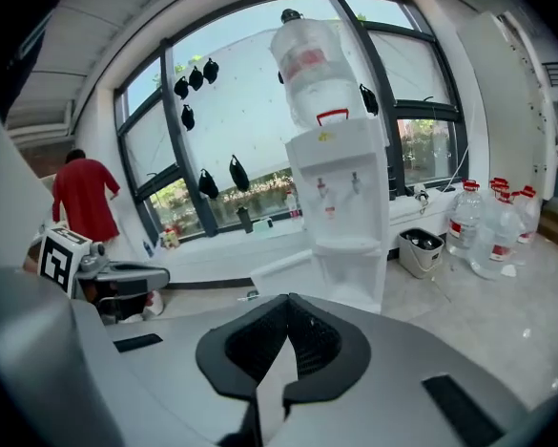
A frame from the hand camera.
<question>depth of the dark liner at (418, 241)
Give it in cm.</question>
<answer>71.4 centimeters</answer>
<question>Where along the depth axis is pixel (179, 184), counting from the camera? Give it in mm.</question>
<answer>1234 millimeters</answer>
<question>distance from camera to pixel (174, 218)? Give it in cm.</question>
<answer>140.9 centimeters</answer>
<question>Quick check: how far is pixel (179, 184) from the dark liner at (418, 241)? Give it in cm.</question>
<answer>200.9 centimeters</answer>
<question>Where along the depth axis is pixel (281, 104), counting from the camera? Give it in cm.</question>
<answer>90.0 centimeters</answer>
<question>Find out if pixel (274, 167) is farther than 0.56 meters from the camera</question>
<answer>Yes</answer>
